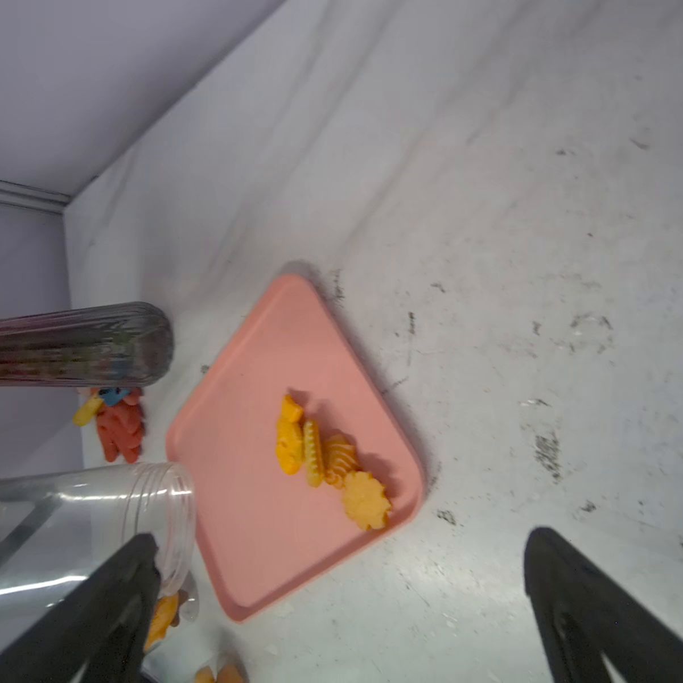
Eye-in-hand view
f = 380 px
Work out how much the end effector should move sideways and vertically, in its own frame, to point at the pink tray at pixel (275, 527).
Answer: Left: 6.6 cm, then down: 24.3 cm.
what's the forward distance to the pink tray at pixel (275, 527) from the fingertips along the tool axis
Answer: About 19.7 cm.
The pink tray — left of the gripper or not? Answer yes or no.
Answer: Yes.
